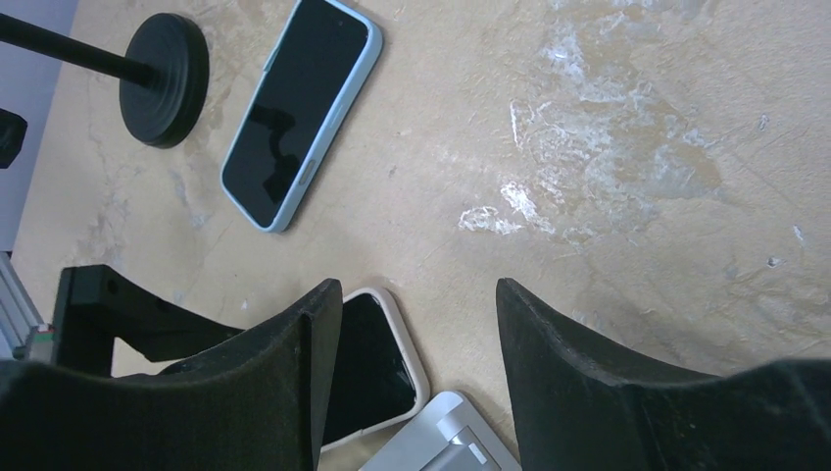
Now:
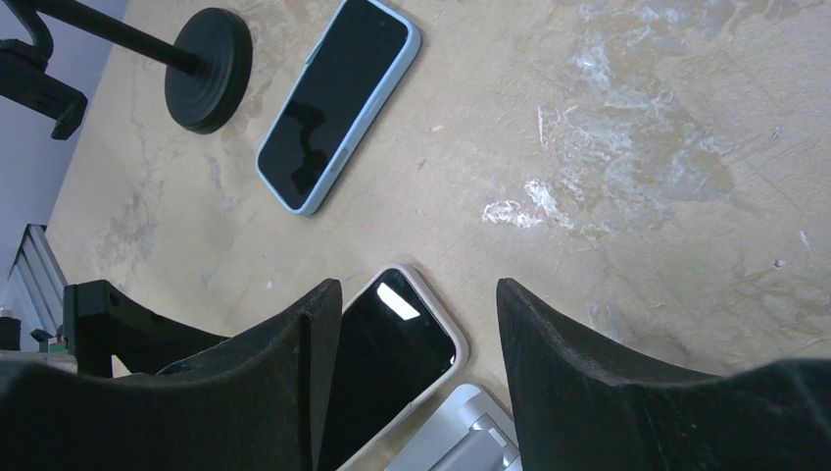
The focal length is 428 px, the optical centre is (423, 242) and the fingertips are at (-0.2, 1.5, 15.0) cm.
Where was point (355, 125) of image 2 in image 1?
[320, 133]
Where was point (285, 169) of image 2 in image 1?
[254, 180]
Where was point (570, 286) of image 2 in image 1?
[555, 294]
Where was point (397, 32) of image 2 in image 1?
[356, 32]
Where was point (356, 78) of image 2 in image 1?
[318, 82]
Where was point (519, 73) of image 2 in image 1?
[488, 68]
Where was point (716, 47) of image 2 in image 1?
[695, 31]
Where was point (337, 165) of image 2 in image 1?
[305, 177]
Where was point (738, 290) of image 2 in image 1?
[731, 292]
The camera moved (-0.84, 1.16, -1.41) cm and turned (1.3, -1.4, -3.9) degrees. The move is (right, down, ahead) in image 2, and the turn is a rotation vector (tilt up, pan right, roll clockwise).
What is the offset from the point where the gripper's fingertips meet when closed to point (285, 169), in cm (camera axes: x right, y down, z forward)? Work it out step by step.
In image 1: (254, 180)
Lens distortion: small, but the shift is too small to rely on once the turn is undone
Depth ≈ 31.1 cm
Right of the camera = (x - centre x) × depth / focal length = (285 - 423) × 31.1 / 428 = -10.0 cm
Down from the camera = (y - centre y) × depth / focal length = (169 - 242) × 31.1 / 428 = -5.3 cm
From the fingertips = (right, down, depth) - fingertips = (-10.0, -5.3, 31.1) - (-0.2, 1.5, 15.0) = (-9.8, -6.8, 16.1) cm
Is that point where the fingertips would close? no
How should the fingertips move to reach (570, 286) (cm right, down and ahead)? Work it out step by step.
In image 1: (555, 294)
Lens distortion: small
Corrected for the turn = (555, 294) rotated by (-1.3, 1.4, 3.9) degrees = (563, 314)
Disparity in y = 314 - 286 = 28 px
Pixels from centre = 314 - 242 = 72 px
Depth = (focal length × move down - pixels from centre × move ahead) / disparity = (428 × 1.16 - 72 × (-1.41)) / 28 = (496.48 - (-101.52)) / 28 = 598 / 28 = 21.4 cm
Right of the camera = (x - centre x) × depth / focal length = (570 - 423) × 21.4 / 428 = 7.3 cm
Down from the camera = (y - centre y) × depth / focal length = (286 - 242) × 21.4 / 428 = 2.2 cm
From the fingertips = (right, down, depth) - fingertips = (7.3, 2.2, 21.4) - (-0.2, 1.5, 15.0) = (7.5, 0.7, 6.4) cm
Is that point where the fingertips would close? no
